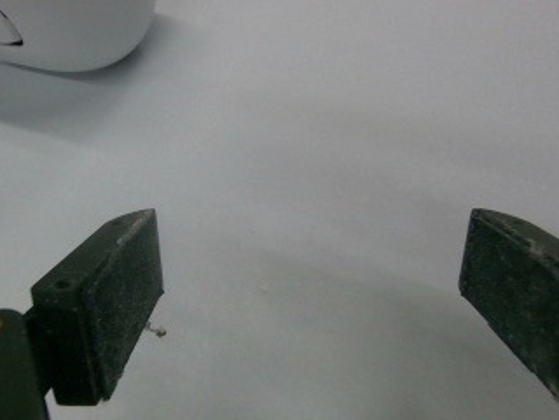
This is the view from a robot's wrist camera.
Report the point-to-point distance between the spot at (558, 79) and the spot at (404, 126). (Unit: cm)
=> 6.4
From the camera, how far is the spot at (413, 111) (cm)?
=> 15.3
What distance separates the spot at (404, 126) from the camera (cm)?
=> 15.0
Find the depth of the spot at (262, 114). (Unit: cm)
=> 16.5
Tell me the distance from the viewpoint to the spot at (88, 210). (Unit: cm)
=> 15.4
